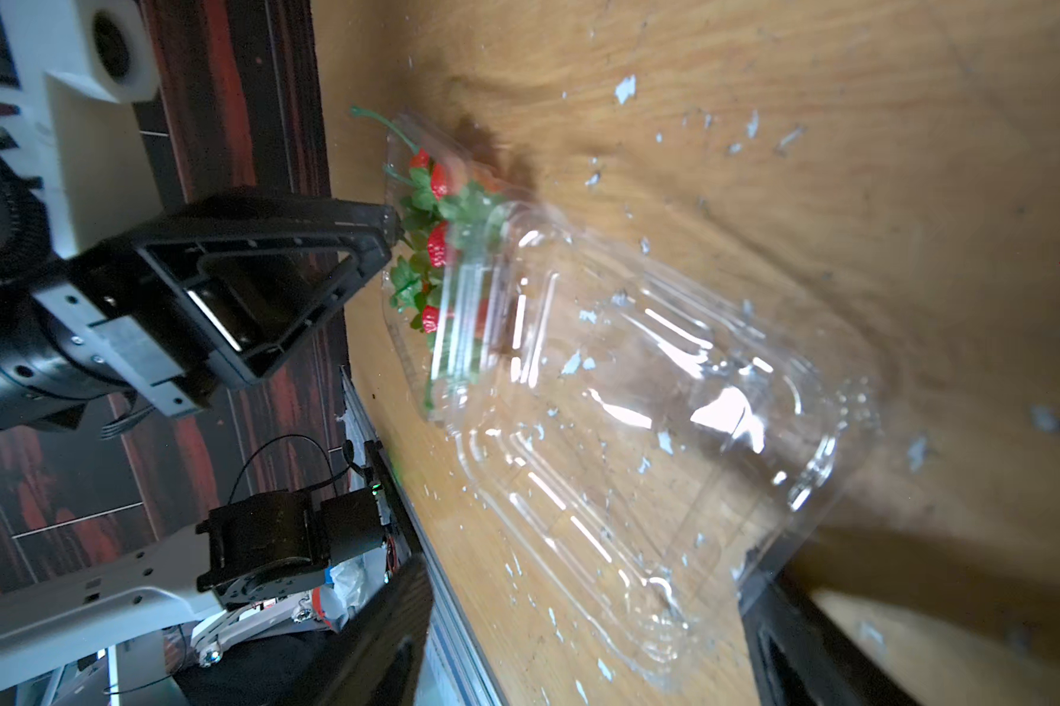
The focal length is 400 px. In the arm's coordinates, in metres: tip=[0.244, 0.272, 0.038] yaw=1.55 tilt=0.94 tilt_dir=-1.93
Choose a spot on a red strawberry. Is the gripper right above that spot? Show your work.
Red strawberry: pixel (435, 243)
Where the gripper would land: (667, 521)
Error right in the image ≈ -0.103 m
Error up in the image ≈ 0.076 m
Image right, in the arm's axes = (cos(yaw), sin(yaw)) = (cos(1.55), sin(1.55)) = (0.021, 1.000)
Image up, in the arm's axes = (-sin(yaw), cos(yaw)) = (-1.000, 0.021)
Move = error right * image right + error up * image up = -0.103 * (0.021, 1.000) + 0.076 * (-1.000, 0.021) = (-0.078, -0.101) m
Target = tip + move = (0.244, 0.272) + (-0.078, -0.101) = (0.166, 0.171) m
Length of the move = sqrt((-0.078)^2 + (-0.101)^2) = 0.128 m
Lined up (within 0.02 m)? 0.128 >= 0.02, so no
